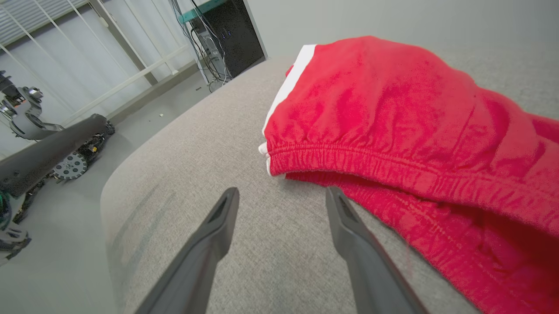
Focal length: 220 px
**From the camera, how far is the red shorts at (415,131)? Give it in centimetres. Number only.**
11

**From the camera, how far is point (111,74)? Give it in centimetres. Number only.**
154

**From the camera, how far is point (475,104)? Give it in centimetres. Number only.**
10

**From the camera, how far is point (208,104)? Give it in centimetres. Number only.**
39

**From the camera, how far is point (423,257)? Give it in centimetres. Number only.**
10

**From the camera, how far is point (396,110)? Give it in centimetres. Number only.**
12

